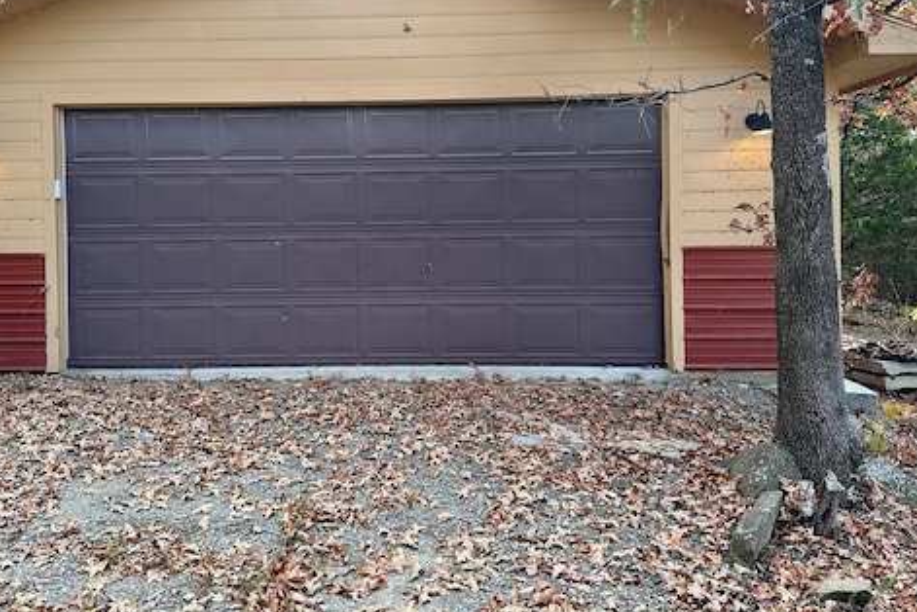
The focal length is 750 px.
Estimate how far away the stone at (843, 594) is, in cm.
316.0
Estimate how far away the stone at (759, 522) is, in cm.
351.0
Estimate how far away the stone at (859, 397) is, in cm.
583.2
